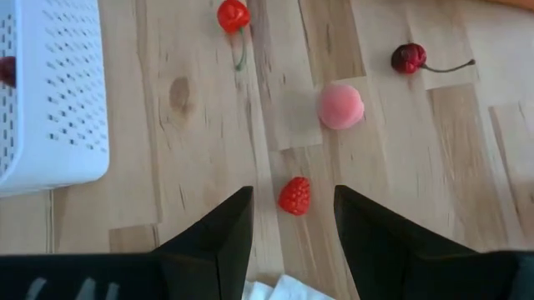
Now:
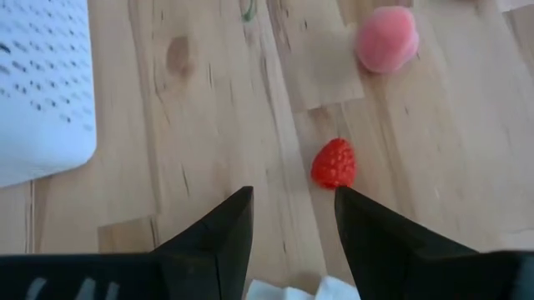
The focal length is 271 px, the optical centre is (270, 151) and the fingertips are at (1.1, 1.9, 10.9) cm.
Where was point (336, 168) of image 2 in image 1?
[295, 201]
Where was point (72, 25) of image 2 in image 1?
[92, 64]
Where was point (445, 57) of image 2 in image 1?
[384, 119]
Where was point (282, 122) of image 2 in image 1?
[260, 156]
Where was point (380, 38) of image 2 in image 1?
[335, 109]
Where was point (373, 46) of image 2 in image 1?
[329, 112]
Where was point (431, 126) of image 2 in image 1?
[368, 170]
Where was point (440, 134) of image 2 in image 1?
[373, 177]
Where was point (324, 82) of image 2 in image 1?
[293, 129]
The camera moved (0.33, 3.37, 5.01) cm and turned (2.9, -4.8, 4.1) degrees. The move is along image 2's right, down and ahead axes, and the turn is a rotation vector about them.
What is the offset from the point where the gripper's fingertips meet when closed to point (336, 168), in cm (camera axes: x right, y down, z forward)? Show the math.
Same point in image 1: (295, 201)
Lens distortion: small
Without the rotation = (295, 201) rotated by (-2.9, 4.8, -4.1) degrees = (323, 213)
Parallax in y = 213 − 168 = 45 px
Pixels from centre = 213 − 151 = 62 px
Depth = (focal length × move down − pixels from centre × move ahead) ÷ parallax = (271 × 3.37 − 62 × 5.01) ÷ 45 = (913.27 − 310.62) ÷ 45 = 602.65 ÷ 45 = 13.4 cm
Right of the camera = (x − centre x) × depth ÷ focal length = (336 − 270) × 13.4 ÷ 271 = 3.3 cm
Down from the camera = (y − centre y) × depth ÷ focal length = (168 − 151) × 13.4 ÷ 271 = 0.8 cm
Offset = (right, down, depth) − fingertips = (3.3, 0.8, 13.4) − (1.1, 1.9, 10.9) = (2.2, -1.1, 2.5) cm
Between the fingers? no
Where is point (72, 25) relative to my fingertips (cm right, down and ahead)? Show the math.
Same point in image 1: (92, 64)
Lens distortion: small
Without the rotation = (92, 64) rotated by (-2.9, 4.8, -4.1) degrees = (120, 94)
Parallax in y = 94 − 25 = 69 px
Pixels from centre = 94 − 151 = -57 px
Depth = (focal length × move down − pixels from centre × move ahead) ÷ parallax = (271 × 3.37 − (-57) × 5.01) ÷ 69 = (913.27 − (-285.57)) ÷ 69 = 1198.84 ÷ 69 = 17.4 cm
Right of the camera ≈ -13.0 cm
Down from the camera ≈ -8.2 cm
Offset = (right, down, depth) − fingertips = (-13.0, -8.2, 17.4) − (1.1, 1.9, 10.9) = (-14.1, -10.1, 6.5) cm
Between the fingers? no
